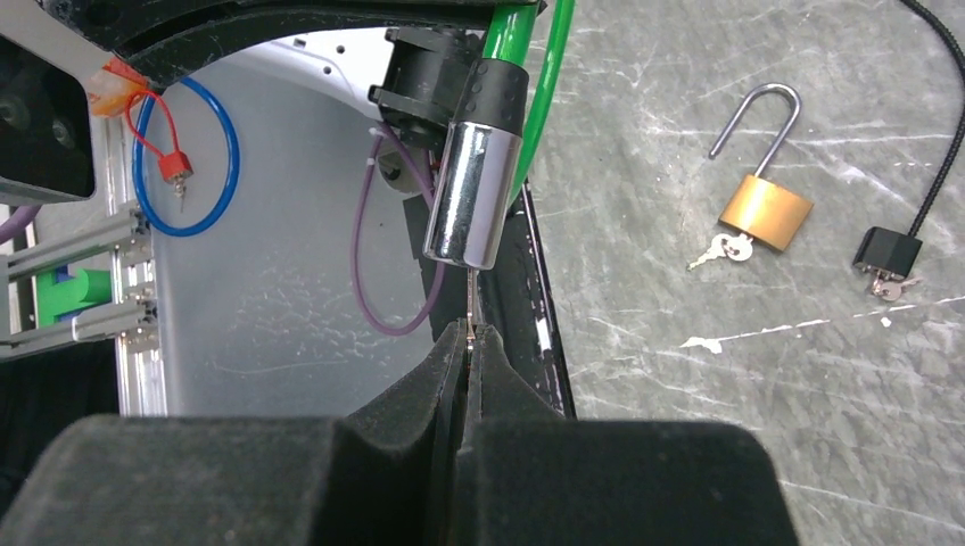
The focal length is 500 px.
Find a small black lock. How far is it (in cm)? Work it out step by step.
Pixel: (889, 249)
Opposite edges: (878, 274), (896, 232)
Apparent size = √((896 − 878)² + (274 − 232)²) = 46 px
Real size ≈ 3.4 cm
Depth = focal length × real size / apparent size = 500 × 3.4 / 46 = 37.0 cm
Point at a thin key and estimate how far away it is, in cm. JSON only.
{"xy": [715, 253], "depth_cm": 42.4}
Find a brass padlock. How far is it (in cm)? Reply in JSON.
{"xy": [765, 211], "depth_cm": 40.0}
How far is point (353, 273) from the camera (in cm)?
53.8
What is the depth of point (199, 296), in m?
0.61
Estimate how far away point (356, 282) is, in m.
0.54
